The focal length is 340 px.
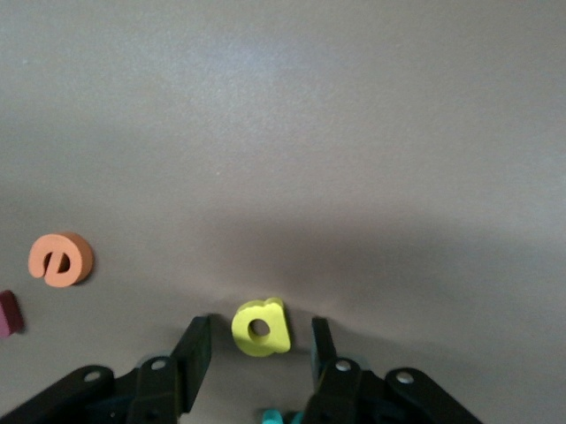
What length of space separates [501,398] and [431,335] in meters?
0.045

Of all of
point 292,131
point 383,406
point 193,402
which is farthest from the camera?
point 292,131

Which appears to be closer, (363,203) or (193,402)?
(193,402)

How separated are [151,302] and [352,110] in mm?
127

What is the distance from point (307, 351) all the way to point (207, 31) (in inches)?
5.91

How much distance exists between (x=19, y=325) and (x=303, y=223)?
0.485 feet

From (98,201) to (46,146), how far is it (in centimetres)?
3.5

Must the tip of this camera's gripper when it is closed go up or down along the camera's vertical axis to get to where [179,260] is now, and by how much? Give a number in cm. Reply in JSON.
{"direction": "up", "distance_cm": 3.8}

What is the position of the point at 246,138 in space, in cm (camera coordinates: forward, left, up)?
(15.0, 1.7, 3.3)

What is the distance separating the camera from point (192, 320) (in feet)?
0.499

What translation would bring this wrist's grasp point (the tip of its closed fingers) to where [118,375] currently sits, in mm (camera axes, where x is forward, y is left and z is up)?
(4, 72, -21)

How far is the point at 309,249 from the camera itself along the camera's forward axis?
154 millimetres

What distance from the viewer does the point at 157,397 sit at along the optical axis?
9.2 centimetres

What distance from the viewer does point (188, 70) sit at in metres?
0.148

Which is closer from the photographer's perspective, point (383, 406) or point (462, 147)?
point (383, 406)

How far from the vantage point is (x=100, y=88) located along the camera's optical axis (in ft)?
0.498

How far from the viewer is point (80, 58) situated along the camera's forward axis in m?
0.151

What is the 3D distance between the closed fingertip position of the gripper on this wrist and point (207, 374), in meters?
0.033

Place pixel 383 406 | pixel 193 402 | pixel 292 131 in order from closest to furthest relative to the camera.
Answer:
pixel 383 406, pixel 193 402, pixel 292 131

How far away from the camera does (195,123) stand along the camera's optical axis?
0.151 meters

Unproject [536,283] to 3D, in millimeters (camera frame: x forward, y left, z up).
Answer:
(149, -111, -31)

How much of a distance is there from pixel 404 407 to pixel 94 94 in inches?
6.75

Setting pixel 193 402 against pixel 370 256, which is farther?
pixel 370 256

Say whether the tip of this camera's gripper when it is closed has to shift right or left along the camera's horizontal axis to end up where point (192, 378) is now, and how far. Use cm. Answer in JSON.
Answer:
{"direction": "left", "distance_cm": 2.4}

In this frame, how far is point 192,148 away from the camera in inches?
6.00

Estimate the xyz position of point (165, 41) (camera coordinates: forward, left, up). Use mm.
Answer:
(147, 52, 75)

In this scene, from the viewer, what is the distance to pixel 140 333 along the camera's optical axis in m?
0.165
